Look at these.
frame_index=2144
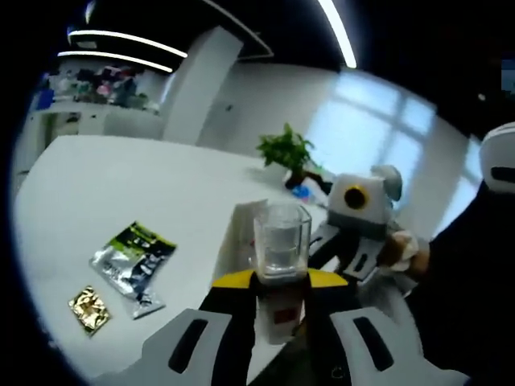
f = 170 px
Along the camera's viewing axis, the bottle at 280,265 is 0.09 metres out.
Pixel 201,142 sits 3.24 metres from the camera.
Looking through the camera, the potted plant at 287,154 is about 0.96 metres away.
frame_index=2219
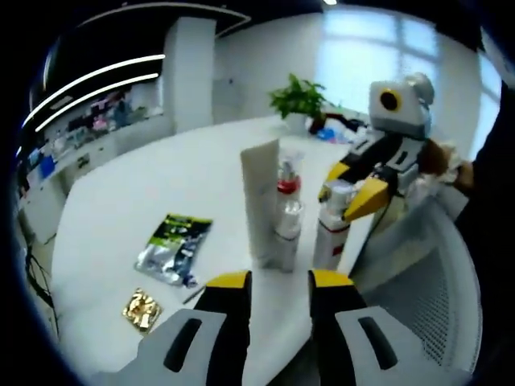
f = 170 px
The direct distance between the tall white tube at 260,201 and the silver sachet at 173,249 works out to 0.20 metres.
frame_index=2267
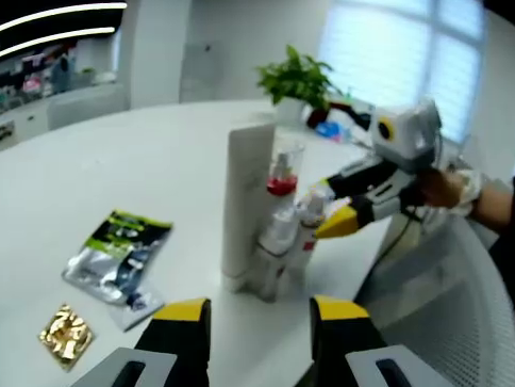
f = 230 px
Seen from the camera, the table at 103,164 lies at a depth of 0.46 metres.
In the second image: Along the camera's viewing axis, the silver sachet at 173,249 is 0.26 metres out.
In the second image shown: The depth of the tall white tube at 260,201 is 0.18 metres.
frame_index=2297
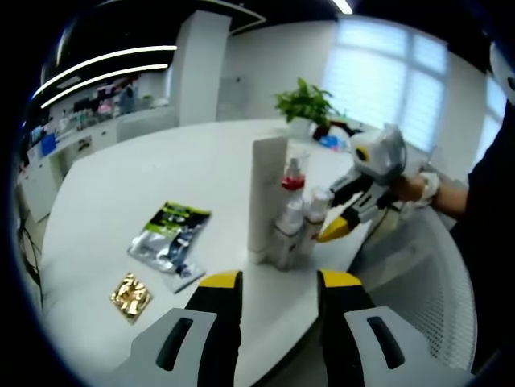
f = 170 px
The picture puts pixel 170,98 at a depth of 2.10 metres.
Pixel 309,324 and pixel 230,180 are 0.38 metres apart.
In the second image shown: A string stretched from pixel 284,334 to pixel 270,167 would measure 0.21 metres.
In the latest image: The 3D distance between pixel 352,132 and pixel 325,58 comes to 1.49 metres.
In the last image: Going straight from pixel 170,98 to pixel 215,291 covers 3.15 metres.
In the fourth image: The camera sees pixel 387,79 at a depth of 1.41 metres.
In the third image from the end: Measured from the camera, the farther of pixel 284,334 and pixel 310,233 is pixel 310,233.
